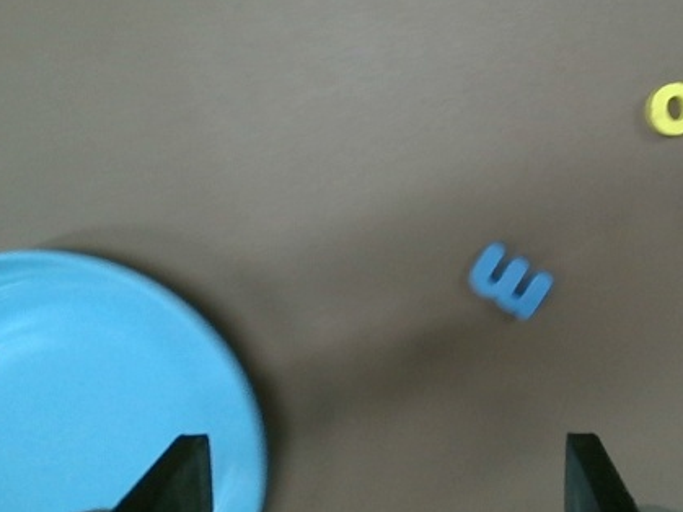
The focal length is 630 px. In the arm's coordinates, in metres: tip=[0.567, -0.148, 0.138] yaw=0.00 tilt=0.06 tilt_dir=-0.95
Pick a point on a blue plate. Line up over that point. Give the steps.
Blue plate: pixel (56, 367)
Spot straight below the gripper: (398, 298)
Offset right in the image: about -0.163 m
Offset up in the image: about -0.027 m
Image right, in the arm's axes = (cos(yaw), sin(yaw)) = (cos(0.00), sin(0.00)) = (1.000, 0.000)
Image up, in the arm's axes = (-sin(yaw), cos(yaw)) = (0.000, 1.000)
Move = offset right * image right + offset up * image up = -0.163 * (1.000, 0.000) + (-0.027) * (0.000, 1.000) = (-0.163, -0.027) m
Target = tip + move = (0.567, -0.148) + (-0.163, -0.027) = (0.404, -0.175) m
Length of the move = sqrt((-0.163)^2 + (-0.027)^2) = 0.165 m
Already lined up (within 0.02 m)? 0.165 >= 0.02, so no
